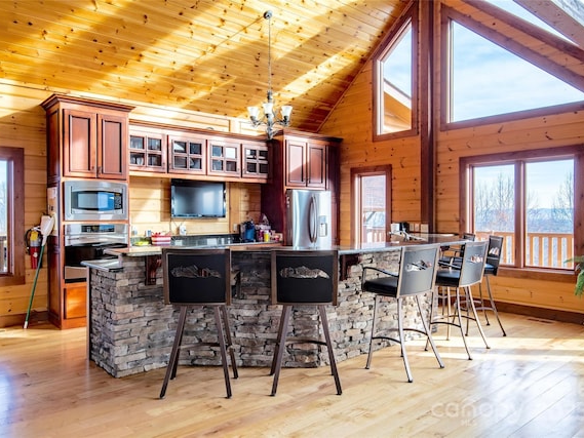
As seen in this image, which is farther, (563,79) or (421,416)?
(563,79)

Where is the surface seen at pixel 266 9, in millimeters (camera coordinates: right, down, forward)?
(-311, -2524, 5425)

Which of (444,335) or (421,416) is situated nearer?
(421,416)

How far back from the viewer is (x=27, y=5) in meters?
4.29

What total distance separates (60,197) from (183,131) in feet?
5.97

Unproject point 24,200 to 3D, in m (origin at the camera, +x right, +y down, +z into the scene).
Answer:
(-3.07, -0.21, 5.10)

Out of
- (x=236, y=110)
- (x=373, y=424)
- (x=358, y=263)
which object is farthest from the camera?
(x=236, y=110)

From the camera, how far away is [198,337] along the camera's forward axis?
3616 millimetres

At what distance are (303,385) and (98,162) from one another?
3.46 m

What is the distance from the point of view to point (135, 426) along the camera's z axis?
8.45ft

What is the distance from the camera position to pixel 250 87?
6.56 metres

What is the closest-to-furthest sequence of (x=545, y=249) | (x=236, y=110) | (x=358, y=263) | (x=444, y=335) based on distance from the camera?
1. (x=358, y=263)
2. (x=444, y=335)
3. (x=545, y=249)
4. (x=236, y=110)

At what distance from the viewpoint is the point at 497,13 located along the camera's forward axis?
5.66 m

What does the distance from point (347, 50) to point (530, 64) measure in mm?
2461

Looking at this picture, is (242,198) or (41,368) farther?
(242,198)

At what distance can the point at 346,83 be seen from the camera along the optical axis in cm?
733

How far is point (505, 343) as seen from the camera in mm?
4309

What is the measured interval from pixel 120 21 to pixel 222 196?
104 inches

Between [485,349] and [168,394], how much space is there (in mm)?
2791

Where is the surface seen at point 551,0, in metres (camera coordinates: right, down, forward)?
(1.76, -1.48, 3.08)

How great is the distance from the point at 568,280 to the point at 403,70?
11.9 ft

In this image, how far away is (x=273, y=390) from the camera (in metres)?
3.04

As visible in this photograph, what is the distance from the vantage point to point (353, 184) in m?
7.37
